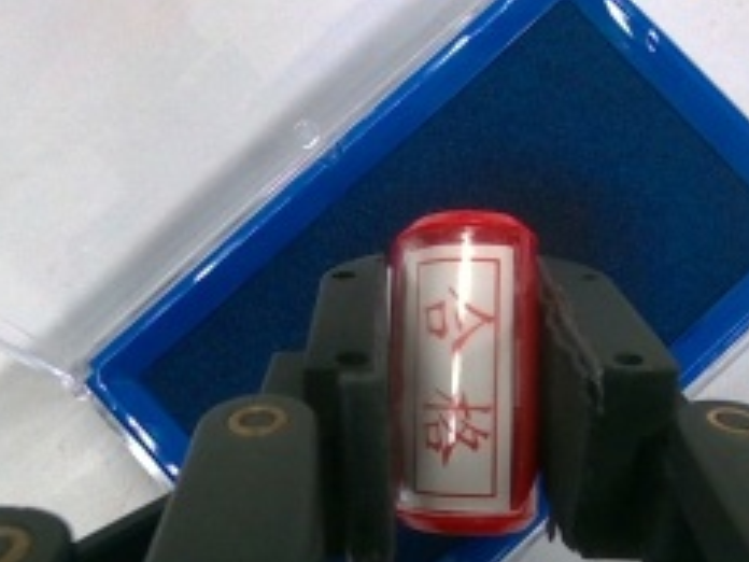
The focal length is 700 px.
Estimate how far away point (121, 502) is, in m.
0.150
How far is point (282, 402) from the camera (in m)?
0.084
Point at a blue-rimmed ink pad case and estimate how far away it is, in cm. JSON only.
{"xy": [560, 124], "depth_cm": 14.0}
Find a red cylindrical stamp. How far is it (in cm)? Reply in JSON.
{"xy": [463, 260], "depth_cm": 10.3}
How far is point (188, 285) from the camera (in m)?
0.135
